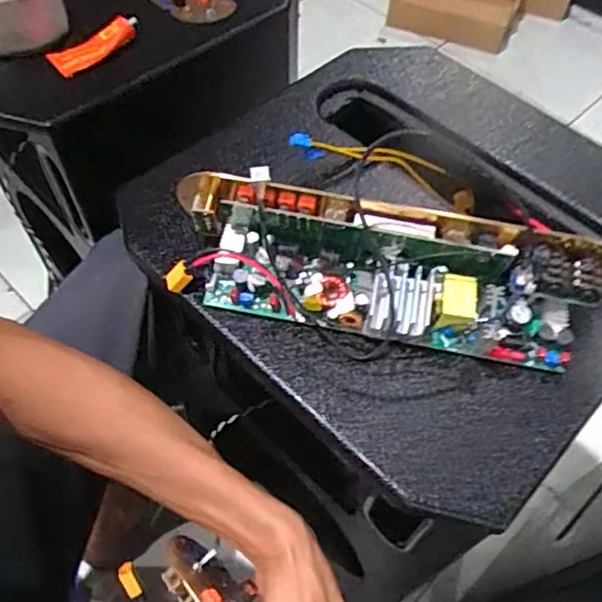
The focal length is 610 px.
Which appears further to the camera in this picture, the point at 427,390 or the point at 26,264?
the point at 26,264

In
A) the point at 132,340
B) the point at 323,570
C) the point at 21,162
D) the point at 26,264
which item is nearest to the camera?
the point at 323,570

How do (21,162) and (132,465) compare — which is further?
(21,162)

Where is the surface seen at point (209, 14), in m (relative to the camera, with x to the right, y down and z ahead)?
(-0.089, -0.280, 0.597)

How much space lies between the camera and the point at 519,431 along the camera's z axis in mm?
369

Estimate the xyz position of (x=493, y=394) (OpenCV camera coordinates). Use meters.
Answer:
(0.123, 0.060, 0.384)

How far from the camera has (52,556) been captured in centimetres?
49.1

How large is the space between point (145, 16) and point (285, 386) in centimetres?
40.2

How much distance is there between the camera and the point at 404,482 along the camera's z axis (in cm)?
35.3

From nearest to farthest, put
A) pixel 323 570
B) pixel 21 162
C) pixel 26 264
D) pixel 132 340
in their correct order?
pixel 323 570 → pixel 132 340 → pixel 21 162 → pixel 26 264

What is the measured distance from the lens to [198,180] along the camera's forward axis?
397 millimetres

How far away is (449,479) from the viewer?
1.162 feet

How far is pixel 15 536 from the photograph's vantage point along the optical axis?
0.485 meters

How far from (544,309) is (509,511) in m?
0.133

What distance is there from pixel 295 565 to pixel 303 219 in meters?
0.213

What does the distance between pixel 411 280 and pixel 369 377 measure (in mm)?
70

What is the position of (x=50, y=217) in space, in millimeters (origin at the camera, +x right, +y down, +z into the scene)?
(-316, -106, 771)

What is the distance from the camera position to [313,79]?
547 millimetres

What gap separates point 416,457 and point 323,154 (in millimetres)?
242

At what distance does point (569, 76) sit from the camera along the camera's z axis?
1455mm

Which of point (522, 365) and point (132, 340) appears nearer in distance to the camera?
point (522, 365)

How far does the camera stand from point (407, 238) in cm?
38.5

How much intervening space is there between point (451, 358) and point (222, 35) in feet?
1.204
